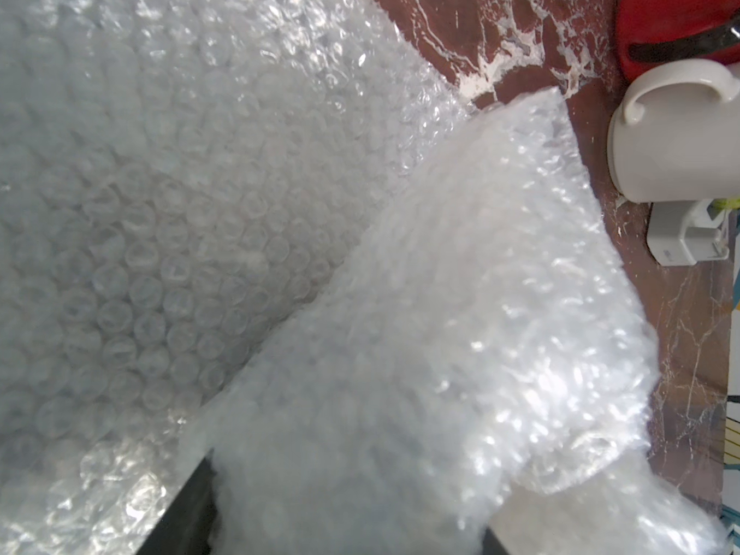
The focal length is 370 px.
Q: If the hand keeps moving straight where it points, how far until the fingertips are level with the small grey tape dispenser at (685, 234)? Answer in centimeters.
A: 22.9 cm.
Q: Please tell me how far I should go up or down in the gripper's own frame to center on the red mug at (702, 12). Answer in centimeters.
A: Up: 11.2 cm.
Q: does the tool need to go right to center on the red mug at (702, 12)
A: Yes.
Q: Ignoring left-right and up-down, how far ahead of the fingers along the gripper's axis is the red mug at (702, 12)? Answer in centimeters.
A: 22.0 cm.
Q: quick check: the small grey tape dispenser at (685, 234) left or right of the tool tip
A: Right.
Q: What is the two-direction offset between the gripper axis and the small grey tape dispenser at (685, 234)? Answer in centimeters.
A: Right: 32.2 cm, down: 4.2 cm.
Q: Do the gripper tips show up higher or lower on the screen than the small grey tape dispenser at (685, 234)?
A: Lower.
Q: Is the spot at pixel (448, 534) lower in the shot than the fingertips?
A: Yes.
